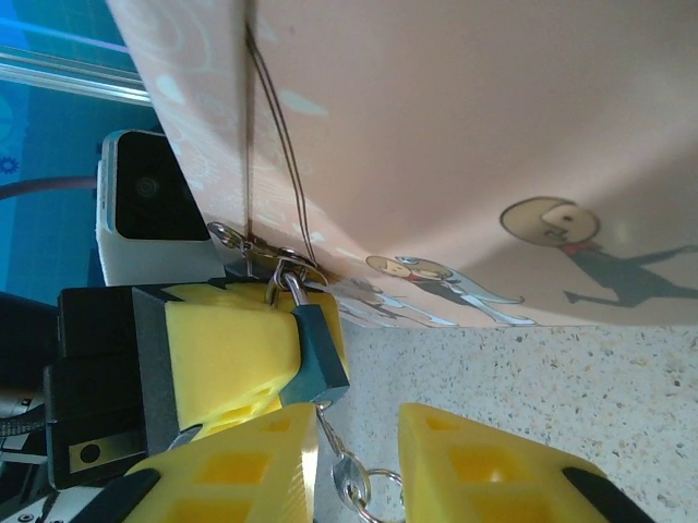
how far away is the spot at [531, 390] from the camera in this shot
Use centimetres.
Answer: It's roughly 21.5 centimetres from the lens.
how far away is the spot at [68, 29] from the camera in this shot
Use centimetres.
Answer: It's roughly 67.7 centimetres from the lens.
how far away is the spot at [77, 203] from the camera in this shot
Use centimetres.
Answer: It's roughly 73.1 centimetres from the lens.
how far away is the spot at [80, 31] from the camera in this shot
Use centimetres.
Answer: It's roughly 67.8 centimetres from the lens.
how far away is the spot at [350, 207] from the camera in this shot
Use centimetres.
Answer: It's roughly 6.8 centimetres from the lens.
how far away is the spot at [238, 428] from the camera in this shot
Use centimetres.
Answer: It's roughly 7.8 centimetres from the lens.
